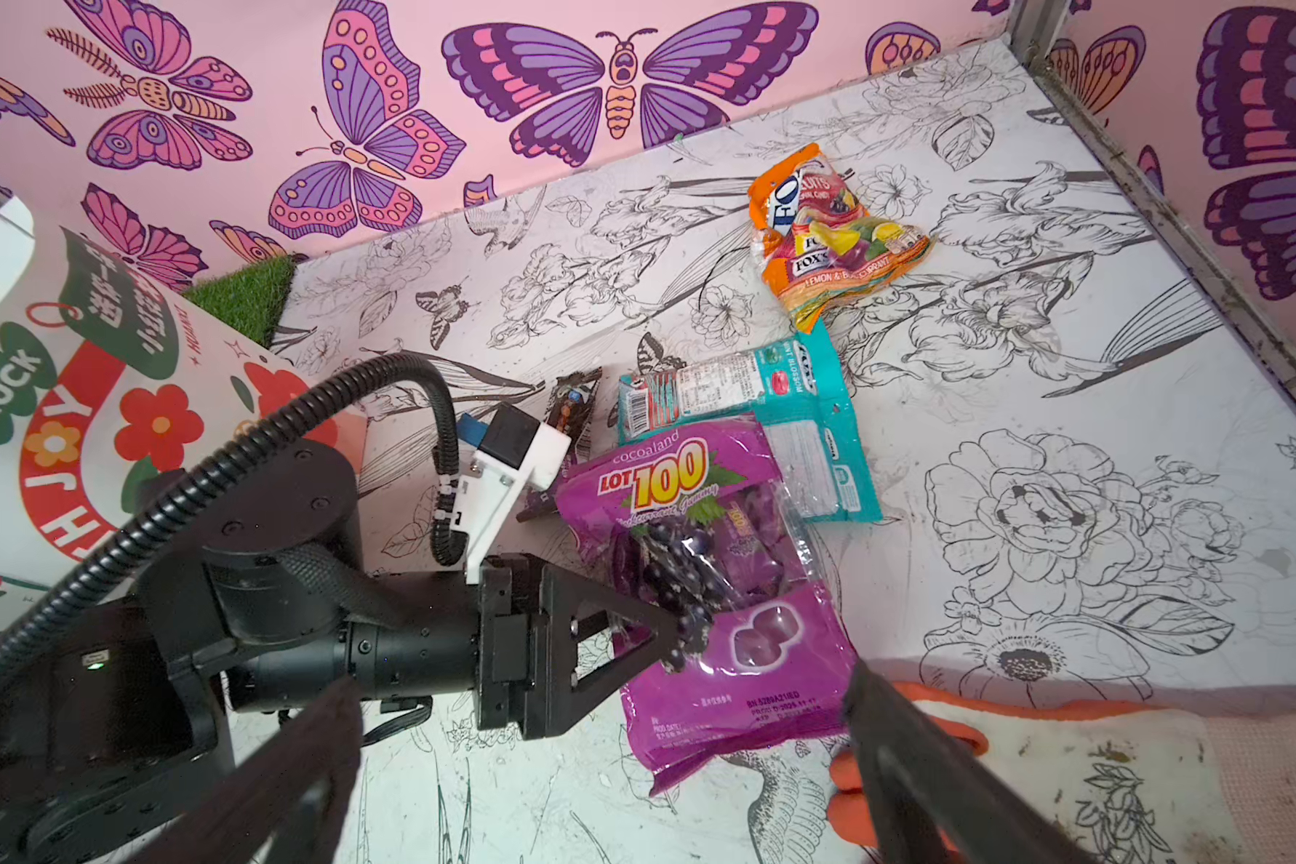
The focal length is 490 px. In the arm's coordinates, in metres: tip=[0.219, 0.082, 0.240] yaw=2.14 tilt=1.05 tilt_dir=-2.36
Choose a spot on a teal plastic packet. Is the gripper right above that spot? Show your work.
Teal plastic packet: at (782, 380)
Where the gripper would land: (730, 735)
Gap right in the image ≈ 0.059 m
Gap up in the image ≈ 0.198 m
Image right, in the arm's axes = (cos(yaw), sin(yaw)) = (cos(2.14), sin(2.14)) = (-0.539, 0.842)
Image up, in the arm's axes = (-sin(yaw), cos(yaw)) = (-0.842, -0.539)
Move = gap right * image right + gap up * image up = 0.059 * (-0.539, 0.842) + 0.198 * (-0.842, -0.539) = (-0.199, -0.057) m
Goal = tip + move = (0.219, 0.082) + (-0.199, -0.057) = (0.020, 0.025) m
Length of the move = sqrt((-0.199)^2 + (-0.057)^2) = 0.207 m
Lined up (within 0.02 m)? 0.207 >= 0.02, so no
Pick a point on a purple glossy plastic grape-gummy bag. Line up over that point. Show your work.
Purple glossy plastic grape-gummy bag: at (681, 501)
Where the gripper would land: (730, 735)
Gap right in the image ≈ -0.008 m
Gap up in the image ≈ 0.100 m
Image right, in the arm's axes = (cos(yaw), sin(yaw)) = (cos(2.14), sin(2.14)) = (-0.539, 0.842)
Image up, in the arm's axes = (-sin(yaw), cos(yaw)) = (-0.842, -0.539)
Move = gap right * image right + gap up * image up = -0.008 * (-0.539, 0.842) + 0.100 * (-0.842, -0.539) = (-0.080, -0.061) m
Goal = tip + move = (0.219, 0.082) + (-0.080, -0.061) = (0.139, 0.021) m
Length of the move = sqrt((-0.080)^2 + (-0.061)^2) = 0.101 m
Lined up to begin with (within 0.02 m)? 0.101 >= 0.02, so no
